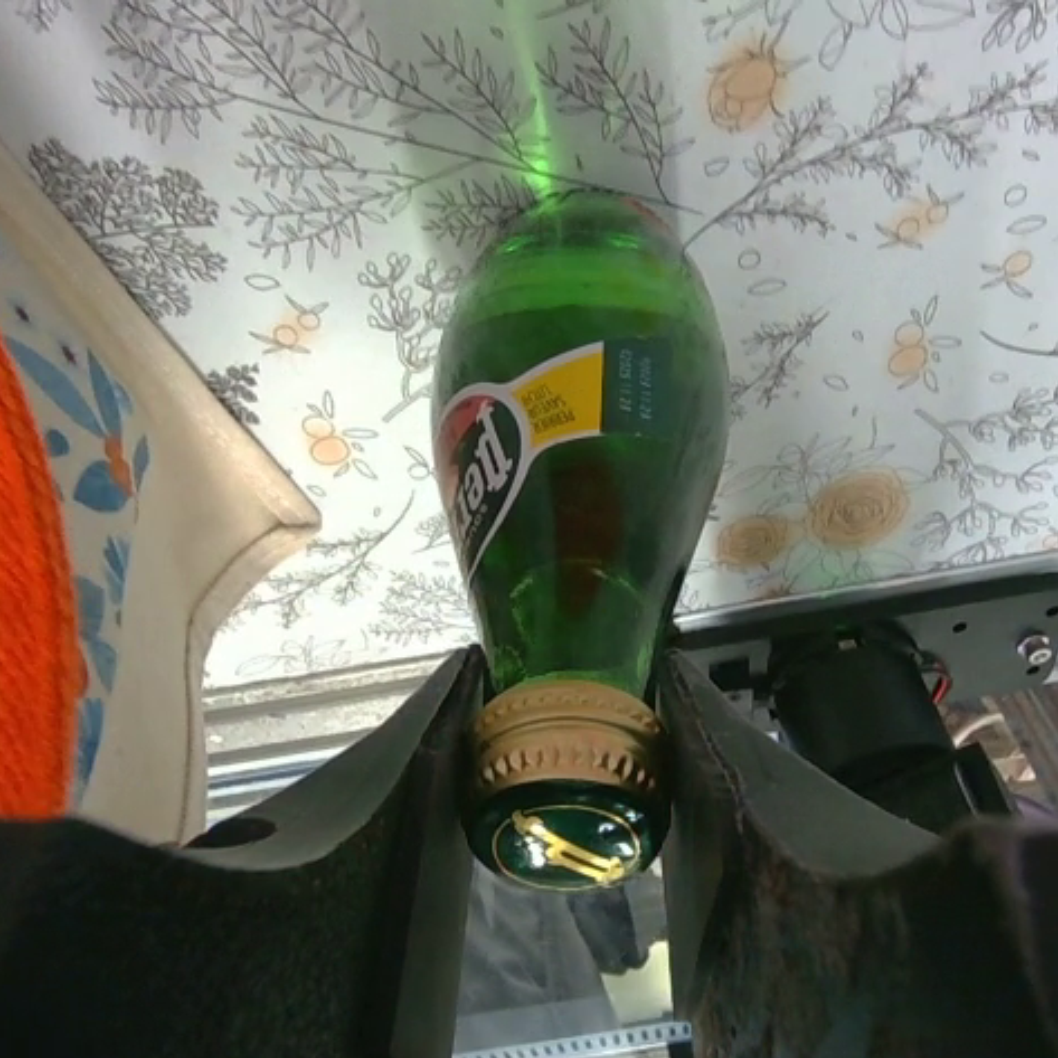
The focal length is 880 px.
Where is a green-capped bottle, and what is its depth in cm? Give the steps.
Location: (578, 408)
Edges: (455, 541), (694, 541)
Apparent size = 694 − 455 = 239 px
Actual size ≈ 4.4 cm
Distance from the camera = focal length × actual size / apparent size = 880 × 4.4 / 239 = 16.2 cm
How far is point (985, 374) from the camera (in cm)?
29.9
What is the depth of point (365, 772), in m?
0.091
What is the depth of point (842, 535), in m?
0.344
